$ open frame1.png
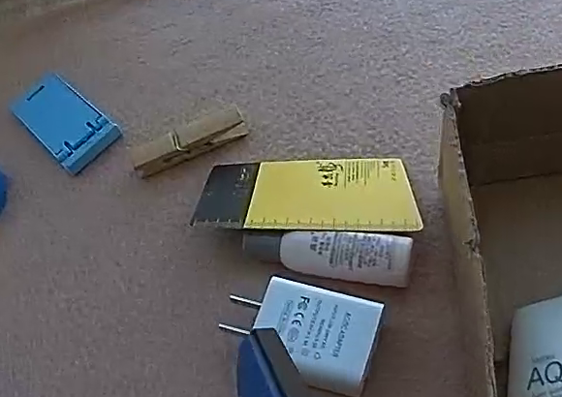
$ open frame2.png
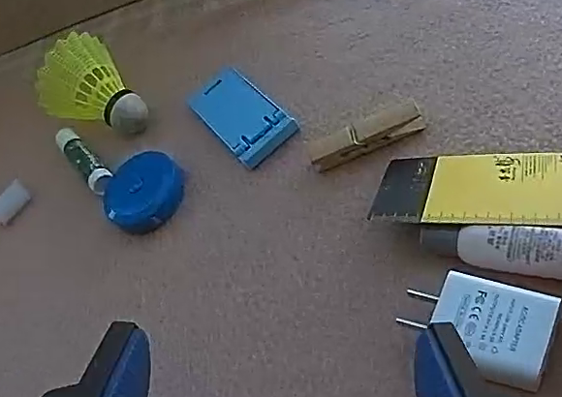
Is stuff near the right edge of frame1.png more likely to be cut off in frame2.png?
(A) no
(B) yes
B

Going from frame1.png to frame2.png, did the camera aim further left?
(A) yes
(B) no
A

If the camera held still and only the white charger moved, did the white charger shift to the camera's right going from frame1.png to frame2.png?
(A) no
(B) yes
B

